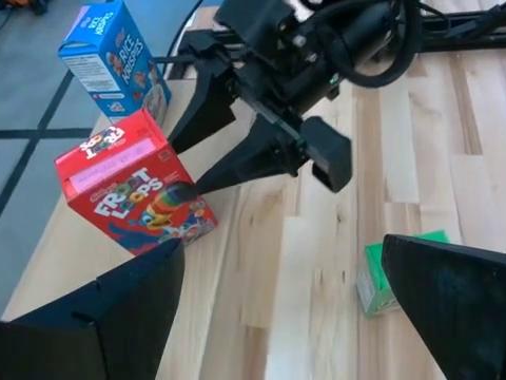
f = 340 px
### Starting at the middle of the photo, does the path to the green box at column 377, row 297 head away from or towards the left border?
away from

### If the green box at column 377, row 297 were slid straight up to the top edge of the photo, would it still be in the left half?
no

